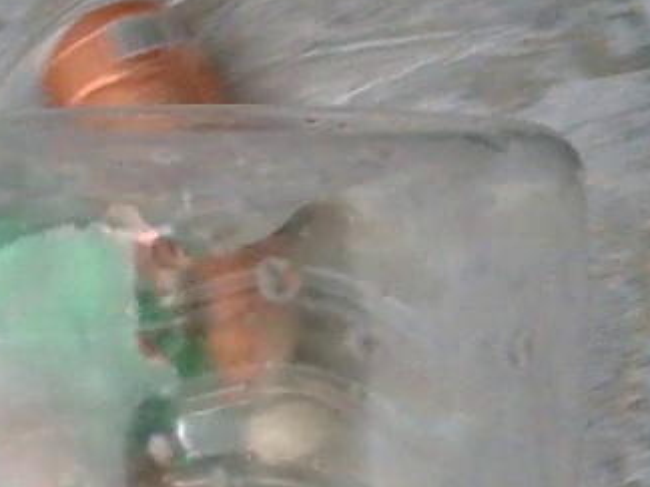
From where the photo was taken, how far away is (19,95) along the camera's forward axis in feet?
1.190

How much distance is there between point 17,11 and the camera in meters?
0.364

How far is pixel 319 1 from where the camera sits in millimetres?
282

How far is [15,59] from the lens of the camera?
0.364 meters

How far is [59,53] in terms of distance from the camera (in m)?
0.256

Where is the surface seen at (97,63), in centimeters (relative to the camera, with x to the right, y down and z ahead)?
(-7.5, -6.0, 25.1)

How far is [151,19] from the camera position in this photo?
0.857ft

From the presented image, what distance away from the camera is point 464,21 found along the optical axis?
0.842ft

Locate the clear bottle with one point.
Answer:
[223,429]

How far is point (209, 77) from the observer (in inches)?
10.76

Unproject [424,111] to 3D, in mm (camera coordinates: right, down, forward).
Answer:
(31, -43, 263)
